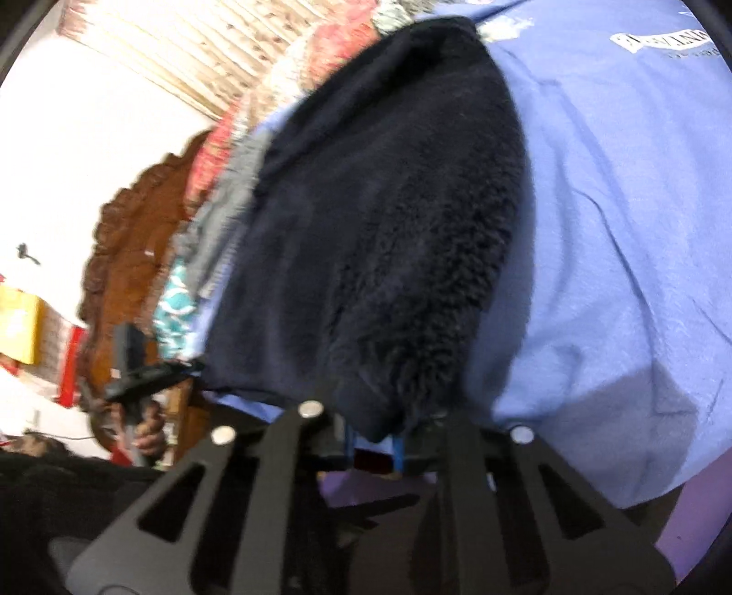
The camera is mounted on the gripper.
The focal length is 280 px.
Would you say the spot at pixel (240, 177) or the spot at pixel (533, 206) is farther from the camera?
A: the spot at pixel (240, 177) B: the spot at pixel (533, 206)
A: the spot at pixel (240, 177)
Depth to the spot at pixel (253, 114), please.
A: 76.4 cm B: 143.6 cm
A: 76.4 cm
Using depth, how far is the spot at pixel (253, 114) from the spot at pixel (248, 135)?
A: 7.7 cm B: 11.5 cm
A: 7.7 cm
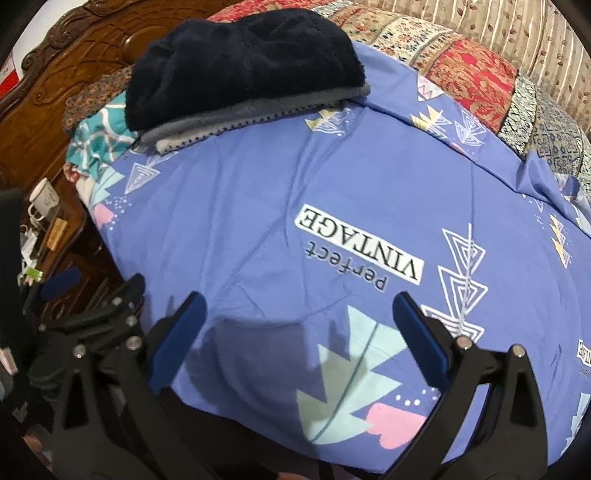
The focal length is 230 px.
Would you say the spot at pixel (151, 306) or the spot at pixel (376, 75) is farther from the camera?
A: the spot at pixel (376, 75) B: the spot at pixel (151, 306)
A: the spot at pixel (376, 75)
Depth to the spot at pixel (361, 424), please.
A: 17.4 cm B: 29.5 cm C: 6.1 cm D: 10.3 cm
A: 17.4 cm
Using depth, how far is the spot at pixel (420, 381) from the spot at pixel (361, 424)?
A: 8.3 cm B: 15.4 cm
A: 8.3 cm
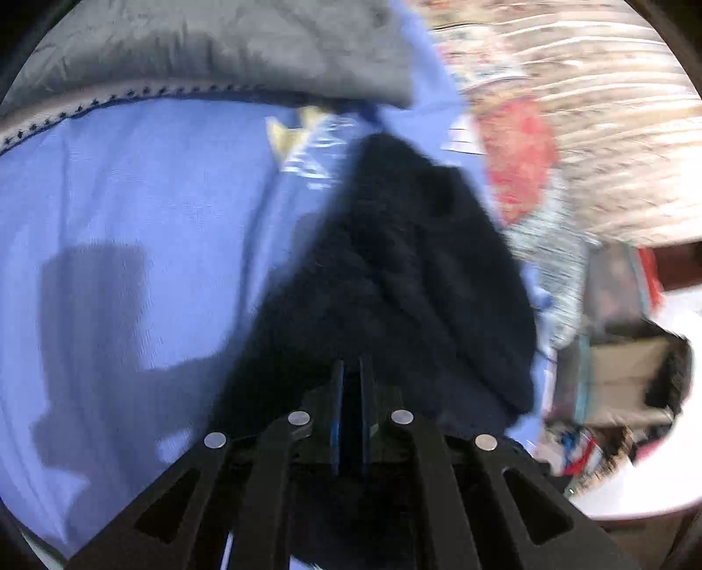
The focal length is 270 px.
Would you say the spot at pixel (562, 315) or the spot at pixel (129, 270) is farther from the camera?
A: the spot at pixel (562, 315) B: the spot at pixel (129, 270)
A: the spot at pixel (562, 315)
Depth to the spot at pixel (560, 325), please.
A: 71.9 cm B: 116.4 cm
A: 71.9 cm
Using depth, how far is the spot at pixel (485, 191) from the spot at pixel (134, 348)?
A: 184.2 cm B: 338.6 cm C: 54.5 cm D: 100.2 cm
C: 54.5 cm
